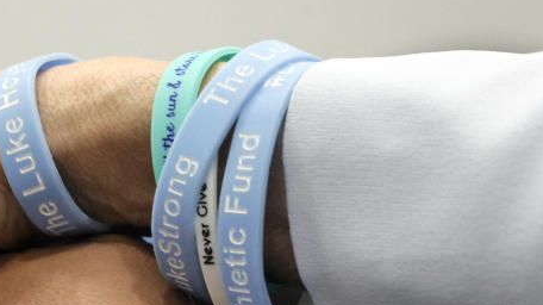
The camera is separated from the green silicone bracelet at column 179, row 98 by 36.3 centimeters.
